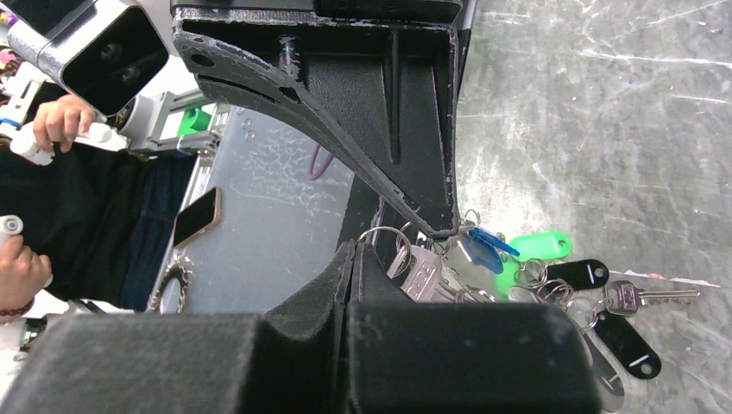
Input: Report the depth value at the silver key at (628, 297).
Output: I'd say 265 mm.
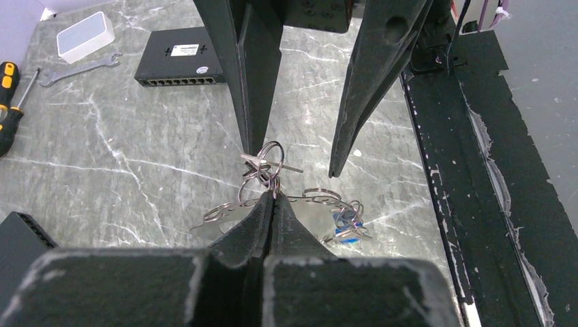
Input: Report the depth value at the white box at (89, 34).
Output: I'd say 552 mm.
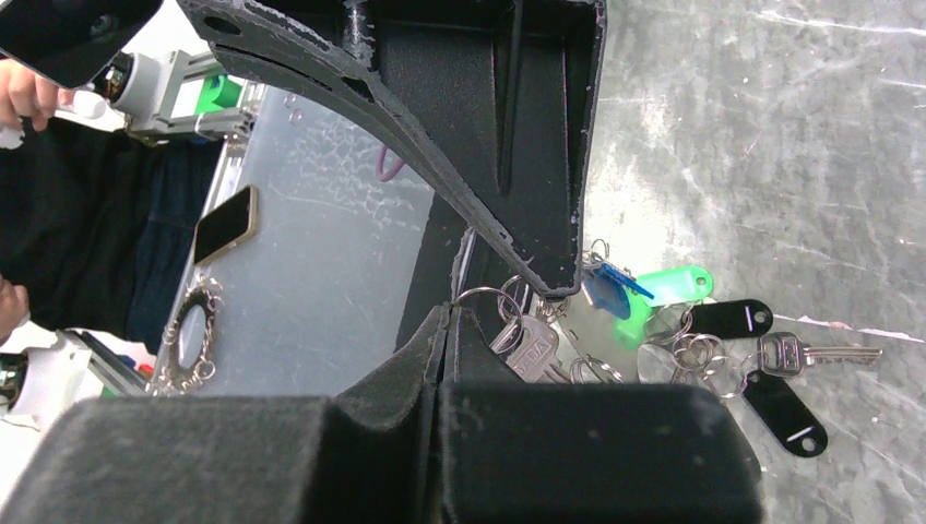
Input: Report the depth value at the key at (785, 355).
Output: I'd say 260 mm.
